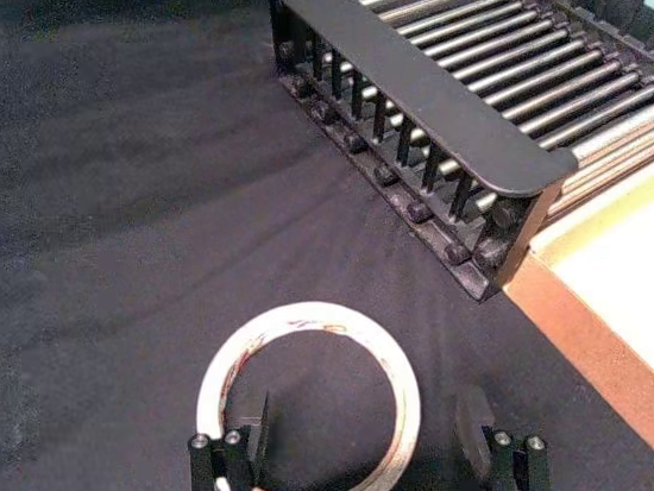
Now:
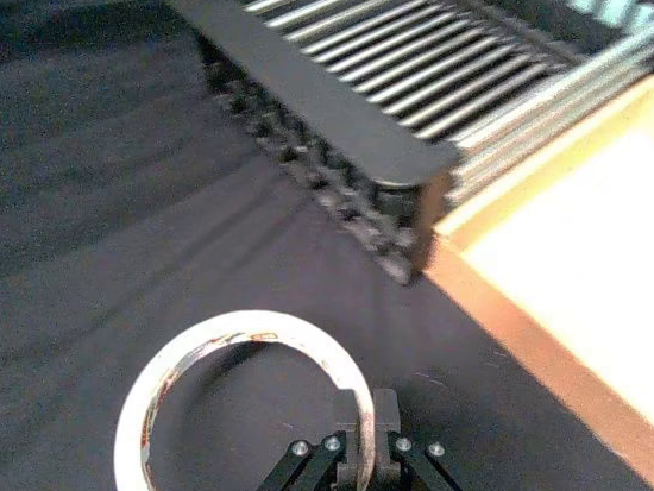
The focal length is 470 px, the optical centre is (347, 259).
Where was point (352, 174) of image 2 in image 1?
[432, 173]
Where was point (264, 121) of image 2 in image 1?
[335, 108]
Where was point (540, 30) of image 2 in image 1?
[632, 37]
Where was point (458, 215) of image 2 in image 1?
[553, 229]
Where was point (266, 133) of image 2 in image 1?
[337, 121]
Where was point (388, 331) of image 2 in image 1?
[461, 347]
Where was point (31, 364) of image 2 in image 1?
[79, 344]
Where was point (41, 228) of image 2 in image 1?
[94, 200]
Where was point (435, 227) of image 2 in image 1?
[531, 241]
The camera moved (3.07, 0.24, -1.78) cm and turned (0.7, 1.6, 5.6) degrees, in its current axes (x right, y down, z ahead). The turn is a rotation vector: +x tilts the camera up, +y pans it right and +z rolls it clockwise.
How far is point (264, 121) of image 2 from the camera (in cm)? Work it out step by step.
In image 1: (335, 108)
Lens distortion: small
Without the rotation = (335, 108) rotated by (-0.7, -1.6, -5.6) degrees = (308, 117)
Shift in x = 308 - 264 = 44 px
Pixels from centre = 308 - 347 = -39 px
Depth = (focal length * move right - pixels from centre * move ahead) / shift = (470 * 3.07 - (-39) * (-1.78)) / 44 = (1442.9 - 69.42) / 44 = 1373.48 / 44 = 31.2 cm
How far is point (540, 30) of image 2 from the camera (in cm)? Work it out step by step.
In image 1: (632, 37)
Lens distortion: small
Without the rotation = (632, 37) rotated by (-0.7, -1.6, -5.6) degrees = (591, 22)
Shift in x = 591 - 540 = 51 px
Pixels from centre = 591 - 347 = 244 px
Depth = (focal length * move right - pixels from centre * move ahead) / shift = (470 * 3.07 - 244 * (-1.78)) / 51 = (1442.9 - (-434.32)) / 51 = 1877.22 / 51 = 36.8 cm
